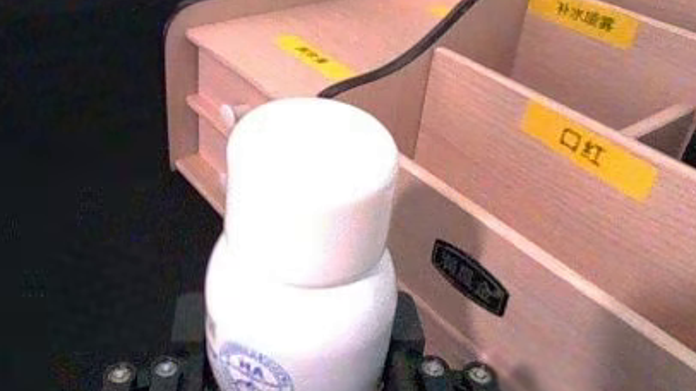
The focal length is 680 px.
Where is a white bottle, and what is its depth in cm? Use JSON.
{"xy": [299, 271], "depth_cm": 12.2}
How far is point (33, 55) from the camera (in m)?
0.50
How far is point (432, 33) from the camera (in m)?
0.28
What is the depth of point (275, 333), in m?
0.13
